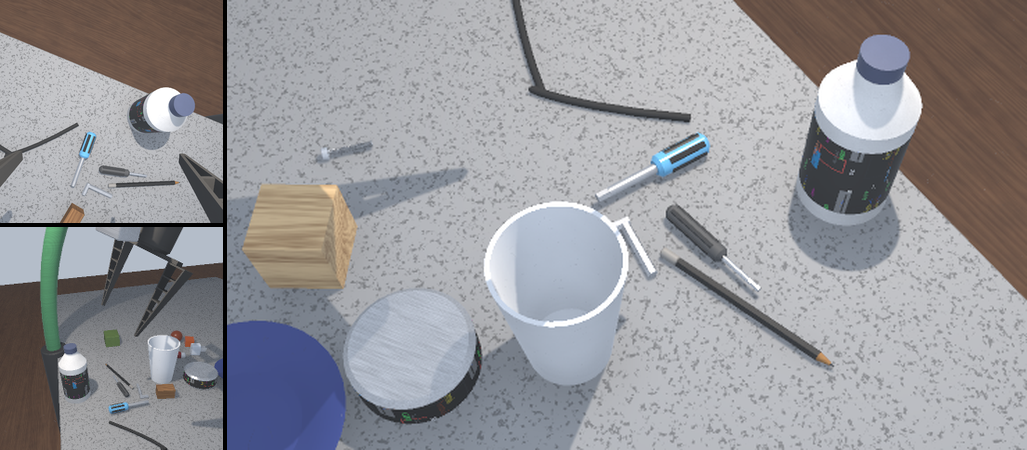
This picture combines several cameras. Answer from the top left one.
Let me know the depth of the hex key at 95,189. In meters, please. 0.356 meters
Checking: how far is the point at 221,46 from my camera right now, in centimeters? 125.4 centimeters
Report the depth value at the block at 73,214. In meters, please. 0.323 meters
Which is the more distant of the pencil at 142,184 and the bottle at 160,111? the pencil
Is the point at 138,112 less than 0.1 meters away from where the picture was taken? no
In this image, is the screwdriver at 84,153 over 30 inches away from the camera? no
